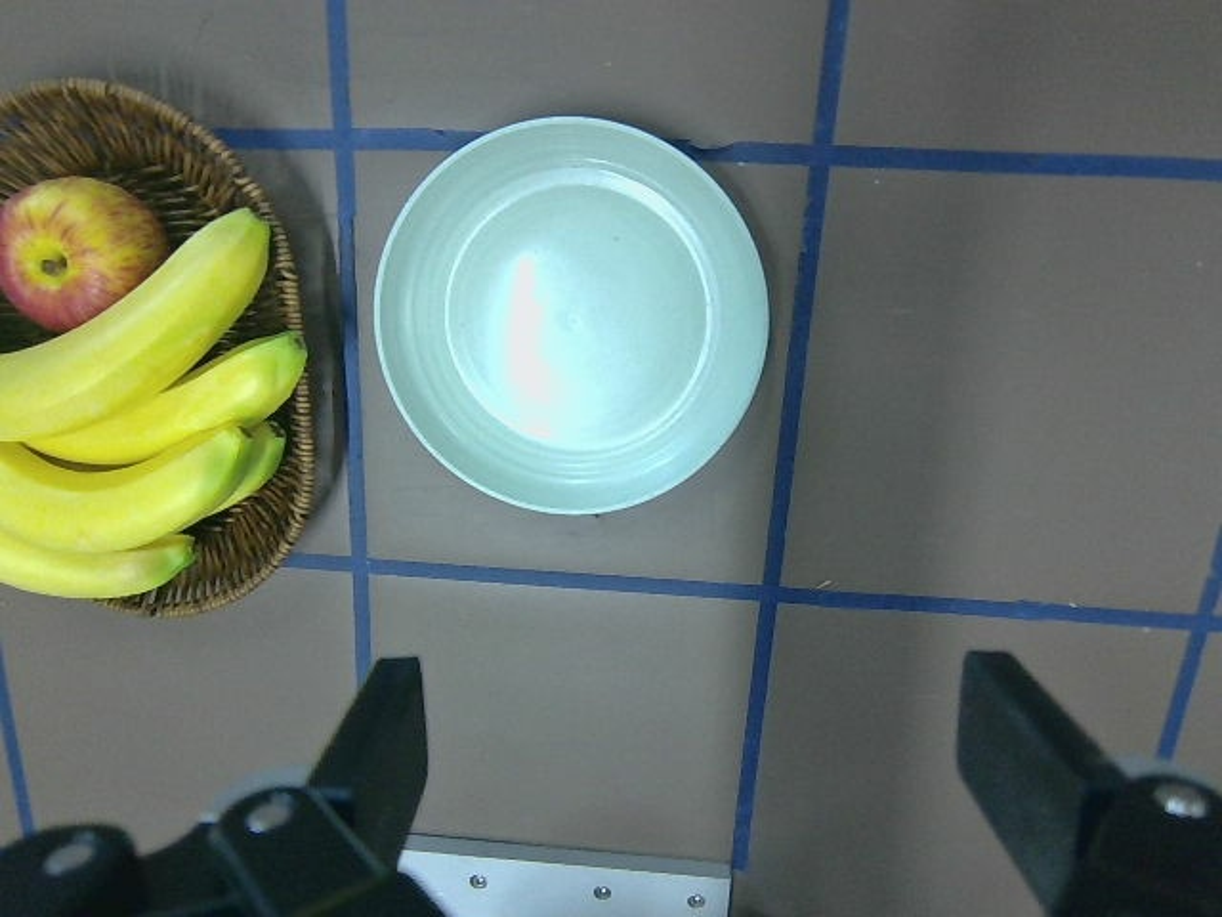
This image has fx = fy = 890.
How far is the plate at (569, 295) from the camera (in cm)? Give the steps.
Actual size: about 19.6 cm
Opposite edges: (571, 117), (571, 512)
Apparent size = 512 - 117 = 395 px
Depth = focal length * actual size / apparent size = 890 * 19.6 / 395 = 44.2 cm
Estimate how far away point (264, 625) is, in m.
0.538
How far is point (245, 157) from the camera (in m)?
0.456
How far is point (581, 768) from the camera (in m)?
0.552
